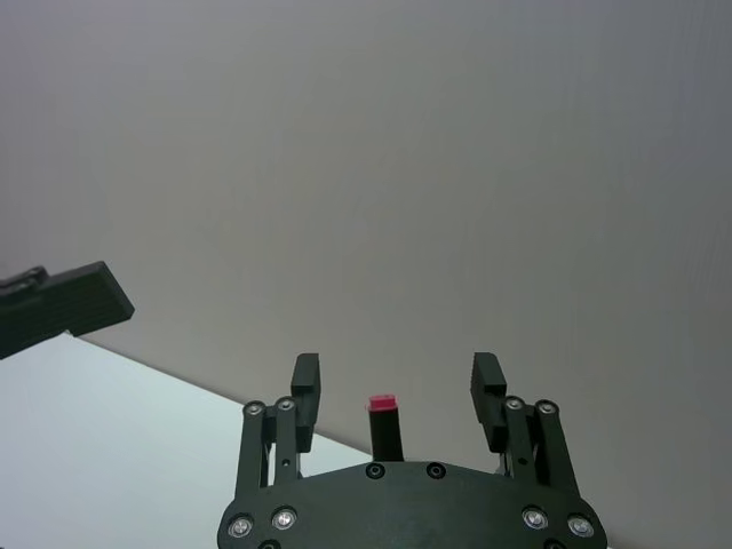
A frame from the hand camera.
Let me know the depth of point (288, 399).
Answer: 5.9 inches
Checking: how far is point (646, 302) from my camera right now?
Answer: 10.5 inches
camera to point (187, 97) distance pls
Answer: 16.3 inches
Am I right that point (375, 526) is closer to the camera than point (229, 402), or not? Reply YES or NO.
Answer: YES
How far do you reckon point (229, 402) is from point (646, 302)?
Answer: 16.0 inches
